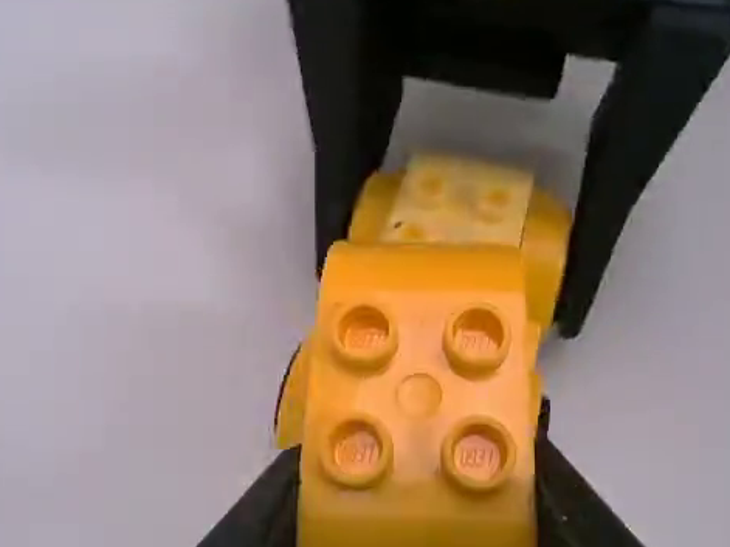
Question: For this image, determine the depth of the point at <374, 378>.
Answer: About 8.8 cm.

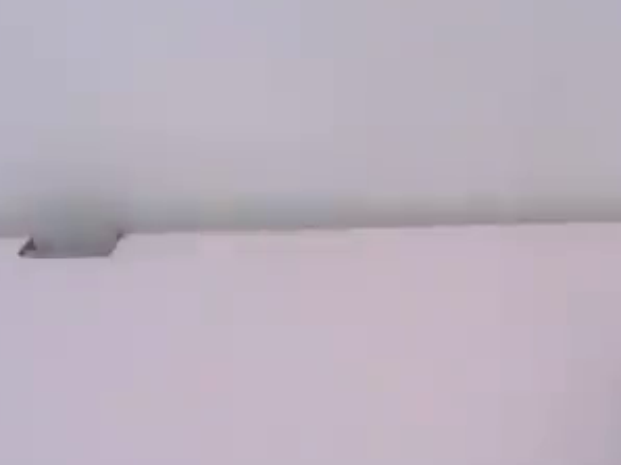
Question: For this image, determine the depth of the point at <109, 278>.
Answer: About 55.0 cm.

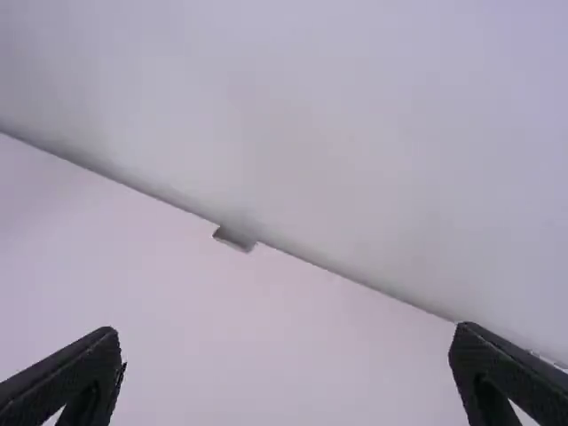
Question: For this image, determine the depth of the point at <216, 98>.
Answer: About 45.8 cm.

